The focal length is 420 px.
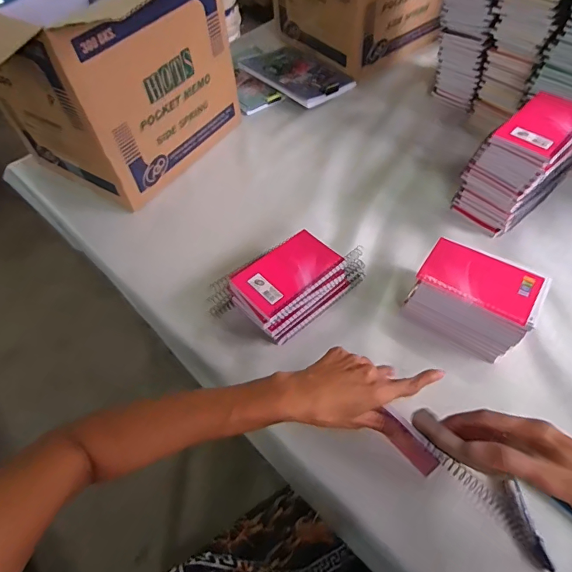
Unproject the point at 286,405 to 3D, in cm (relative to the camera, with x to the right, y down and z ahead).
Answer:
(0.1, 11.2, 38.7)

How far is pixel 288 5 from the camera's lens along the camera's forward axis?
959 millimetres

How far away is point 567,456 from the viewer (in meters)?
0.330

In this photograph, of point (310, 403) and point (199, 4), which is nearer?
point (310, 403)

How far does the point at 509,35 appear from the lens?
0.693 meters

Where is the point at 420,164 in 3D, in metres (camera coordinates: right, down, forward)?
(0.241, -0.217, 0.746)

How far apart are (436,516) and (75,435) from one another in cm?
37.0

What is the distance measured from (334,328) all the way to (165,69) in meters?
0.472

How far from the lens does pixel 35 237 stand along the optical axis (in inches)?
70.66

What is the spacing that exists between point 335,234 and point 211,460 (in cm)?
99.1

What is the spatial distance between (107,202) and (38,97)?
0.178m

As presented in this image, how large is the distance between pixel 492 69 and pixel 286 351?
25.12 inches

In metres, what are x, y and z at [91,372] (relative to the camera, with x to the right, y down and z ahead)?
(-0.734, 0.325, 1.571)

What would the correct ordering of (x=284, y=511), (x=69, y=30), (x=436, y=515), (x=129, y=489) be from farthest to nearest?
(x=129, y=489) → (x=284, y=511) → (x=69, y=30) → (x=436, y=515)

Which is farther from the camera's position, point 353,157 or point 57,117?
point 353,157

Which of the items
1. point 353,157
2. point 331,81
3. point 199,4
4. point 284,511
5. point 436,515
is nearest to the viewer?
point 436,515

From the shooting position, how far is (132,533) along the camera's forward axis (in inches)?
51.42

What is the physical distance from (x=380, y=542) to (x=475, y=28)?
0.816 meters

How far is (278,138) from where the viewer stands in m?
0.818

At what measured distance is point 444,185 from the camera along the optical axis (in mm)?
708

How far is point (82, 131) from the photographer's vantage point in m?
0.639

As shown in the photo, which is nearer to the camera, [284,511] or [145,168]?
[284,511]

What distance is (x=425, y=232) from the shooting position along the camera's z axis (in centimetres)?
65.0
